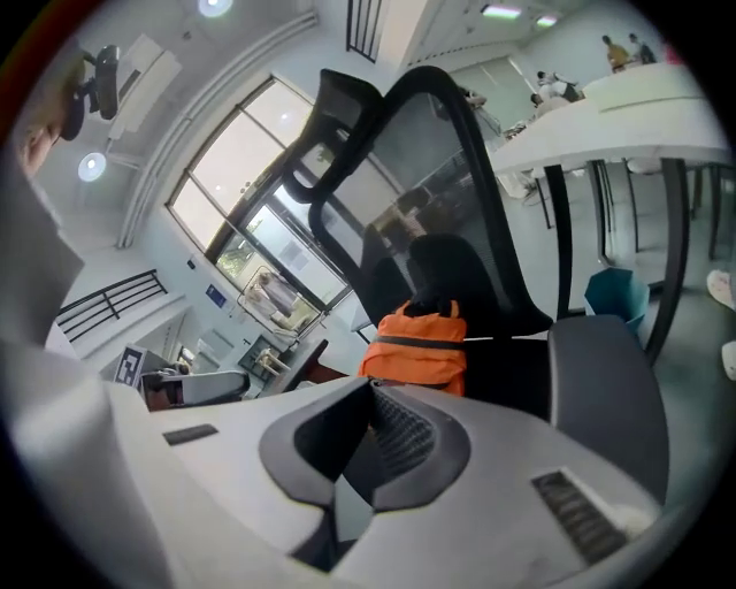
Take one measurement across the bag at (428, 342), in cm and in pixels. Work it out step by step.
Actual size ≈ 16.4 cm
Edge pixels: (378, 332), (463, 349)
Apparent size = √((463 − 378)² + (349 − 332)²) = 87 px
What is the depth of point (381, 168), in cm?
31.8
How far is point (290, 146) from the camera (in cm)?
237.8
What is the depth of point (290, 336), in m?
3.199
